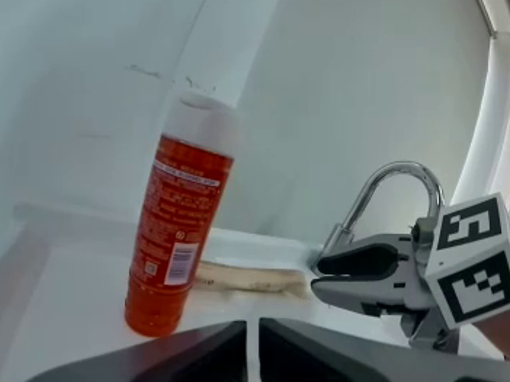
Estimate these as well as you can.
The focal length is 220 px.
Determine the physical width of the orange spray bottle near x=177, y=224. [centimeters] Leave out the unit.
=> 5.4
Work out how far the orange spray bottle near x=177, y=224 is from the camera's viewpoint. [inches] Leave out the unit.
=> 6.1
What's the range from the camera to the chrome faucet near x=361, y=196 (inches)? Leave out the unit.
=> 15.0
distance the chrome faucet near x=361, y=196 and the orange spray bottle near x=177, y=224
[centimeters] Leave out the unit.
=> 34.3
